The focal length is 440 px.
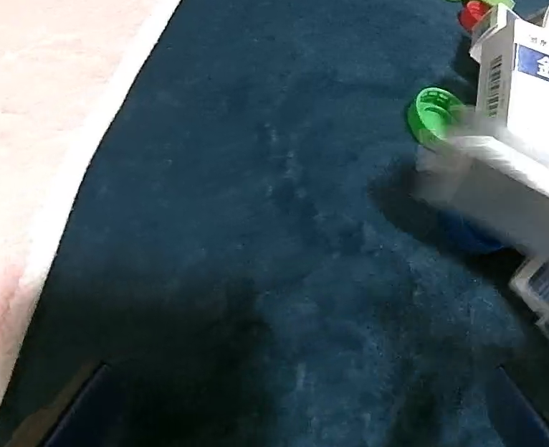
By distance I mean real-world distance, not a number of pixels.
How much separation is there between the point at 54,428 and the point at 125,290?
59mm

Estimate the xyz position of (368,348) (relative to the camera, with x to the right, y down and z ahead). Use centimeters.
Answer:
(3.1, 4.1, 13.9)

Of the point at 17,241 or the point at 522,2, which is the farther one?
the point at 522,2

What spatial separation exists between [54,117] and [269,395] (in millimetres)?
123

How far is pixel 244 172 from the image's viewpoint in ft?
0.506

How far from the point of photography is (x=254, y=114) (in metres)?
0.164

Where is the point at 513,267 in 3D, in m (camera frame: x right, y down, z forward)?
(0.098, 0.018, 0.161)

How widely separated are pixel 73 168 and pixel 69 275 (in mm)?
37

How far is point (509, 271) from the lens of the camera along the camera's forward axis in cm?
16.0

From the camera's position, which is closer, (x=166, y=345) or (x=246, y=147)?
(x=166, y=345)

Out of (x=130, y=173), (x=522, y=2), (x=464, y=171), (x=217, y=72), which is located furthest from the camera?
(x=522, y=2)

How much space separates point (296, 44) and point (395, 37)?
0.181 ft

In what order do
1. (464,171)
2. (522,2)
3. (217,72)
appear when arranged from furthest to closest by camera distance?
(522,2), (217,72), (464,171)

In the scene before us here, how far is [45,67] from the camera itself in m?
0.152

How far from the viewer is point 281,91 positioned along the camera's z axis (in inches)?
6.76

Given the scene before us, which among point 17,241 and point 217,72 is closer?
point 17,241

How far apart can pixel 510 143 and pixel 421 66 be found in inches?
3.83

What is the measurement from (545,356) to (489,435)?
0.139 ft

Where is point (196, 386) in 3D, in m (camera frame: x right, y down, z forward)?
(-0.024, 0.048, 0.124)

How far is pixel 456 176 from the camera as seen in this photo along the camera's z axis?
119 mm

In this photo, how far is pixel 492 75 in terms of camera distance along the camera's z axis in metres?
0.155

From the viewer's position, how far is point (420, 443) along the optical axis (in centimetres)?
12.9

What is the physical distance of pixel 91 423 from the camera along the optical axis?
0.089 meters
